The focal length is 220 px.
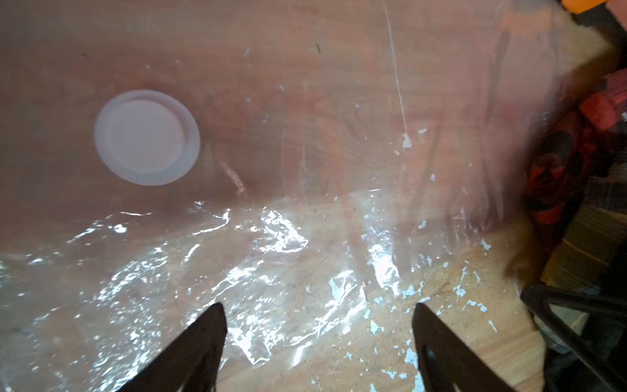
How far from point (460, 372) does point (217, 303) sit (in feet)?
0.47

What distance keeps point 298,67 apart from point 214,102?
6.9 centimetres

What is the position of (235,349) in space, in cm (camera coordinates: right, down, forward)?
(-6.1, 11.2, 16.5)

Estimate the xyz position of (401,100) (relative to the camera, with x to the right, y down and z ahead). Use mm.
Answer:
(79, -78, 203)

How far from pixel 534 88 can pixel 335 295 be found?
1.040ft

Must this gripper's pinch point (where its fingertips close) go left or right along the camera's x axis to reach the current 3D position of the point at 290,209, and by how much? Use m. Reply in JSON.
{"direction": "left", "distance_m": 0.020}

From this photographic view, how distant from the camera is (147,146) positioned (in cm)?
14.3

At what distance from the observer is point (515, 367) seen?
260 millimetres

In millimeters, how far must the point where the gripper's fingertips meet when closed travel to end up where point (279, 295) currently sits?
89

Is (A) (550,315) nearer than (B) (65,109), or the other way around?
(B) (65,109)

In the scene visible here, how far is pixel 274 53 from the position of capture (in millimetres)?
168

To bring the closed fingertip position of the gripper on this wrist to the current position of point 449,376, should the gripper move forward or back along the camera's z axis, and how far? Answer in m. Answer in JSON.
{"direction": "back", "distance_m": 0.024}

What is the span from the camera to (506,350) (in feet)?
0.83

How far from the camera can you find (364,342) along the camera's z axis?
19.8cm

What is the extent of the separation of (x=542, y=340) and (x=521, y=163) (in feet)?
0.69

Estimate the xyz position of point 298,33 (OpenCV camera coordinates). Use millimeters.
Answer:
(-13, -116, 173)

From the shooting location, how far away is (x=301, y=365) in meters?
0.18

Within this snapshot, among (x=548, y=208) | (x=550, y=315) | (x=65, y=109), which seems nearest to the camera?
(x=65, y=109)

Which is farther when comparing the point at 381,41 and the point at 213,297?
the point at 381,41

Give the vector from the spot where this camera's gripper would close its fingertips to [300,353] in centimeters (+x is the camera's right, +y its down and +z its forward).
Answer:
(-1.3, 7.5, 8.5)

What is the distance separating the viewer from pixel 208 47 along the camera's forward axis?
0.15 meters

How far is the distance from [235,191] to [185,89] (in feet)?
0.24

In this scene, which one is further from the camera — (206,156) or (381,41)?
(381,41)

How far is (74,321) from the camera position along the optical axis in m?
0.14

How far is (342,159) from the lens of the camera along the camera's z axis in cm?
18.7

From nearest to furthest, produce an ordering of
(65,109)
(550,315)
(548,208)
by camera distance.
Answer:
(65,109) → (550,315) → (548,208)

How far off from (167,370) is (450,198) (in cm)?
24.4
